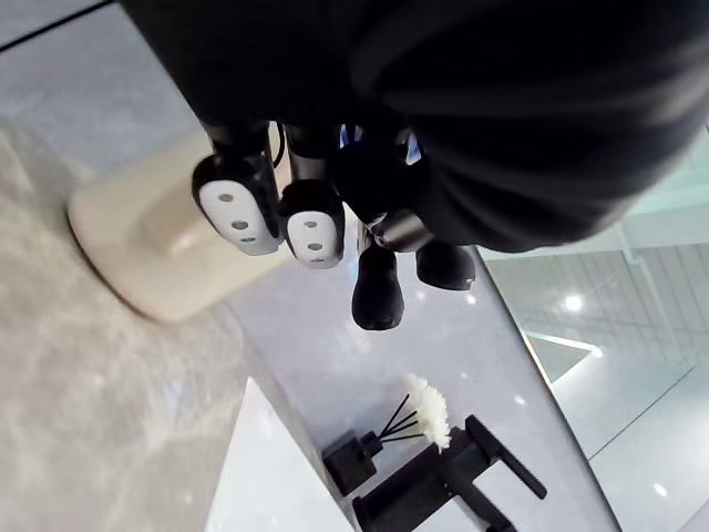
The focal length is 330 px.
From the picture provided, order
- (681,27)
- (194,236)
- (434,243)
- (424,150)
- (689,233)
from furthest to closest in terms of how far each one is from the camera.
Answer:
1. (689,233)
2. (194,236)
3. (434,243)
4. (424,150)
5. (681,27)

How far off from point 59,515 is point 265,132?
0.102 meters

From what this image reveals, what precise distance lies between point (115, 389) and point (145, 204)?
0.270 ft

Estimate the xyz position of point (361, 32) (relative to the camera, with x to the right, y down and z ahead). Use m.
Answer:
(0.000, -0.034, 0.046)

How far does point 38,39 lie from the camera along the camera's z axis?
28.5 centimetres

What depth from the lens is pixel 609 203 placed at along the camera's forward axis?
49mm

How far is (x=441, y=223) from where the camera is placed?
7.4 cm

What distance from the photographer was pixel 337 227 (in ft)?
0.341

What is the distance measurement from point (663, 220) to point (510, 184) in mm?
653

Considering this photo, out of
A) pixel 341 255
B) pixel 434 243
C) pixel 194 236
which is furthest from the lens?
pixel 194 236

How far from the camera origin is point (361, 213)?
0.091 metres

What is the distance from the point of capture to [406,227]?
3.32 inches

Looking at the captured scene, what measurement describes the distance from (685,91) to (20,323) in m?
0.146

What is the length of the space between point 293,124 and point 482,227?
0.147 ft

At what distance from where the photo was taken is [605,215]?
52 millimetres

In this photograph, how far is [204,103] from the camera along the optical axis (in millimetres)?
65

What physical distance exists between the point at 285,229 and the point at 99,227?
0.330 feet

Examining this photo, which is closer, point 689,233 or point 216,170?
point 216,170

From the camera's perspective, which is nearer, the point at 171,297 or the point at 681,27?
the point at 681,27

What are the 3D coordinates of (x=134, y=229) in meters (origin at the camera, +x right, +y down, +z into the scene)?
(-0.104, -0.021, 0.150)

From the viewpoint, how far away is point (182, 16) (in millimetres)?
46

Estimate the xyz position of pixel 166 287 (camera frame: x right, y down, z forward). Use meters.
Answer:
(-0.095, 0.005, 0.160)

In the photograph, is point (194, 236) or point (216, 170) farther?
point (194, 236)
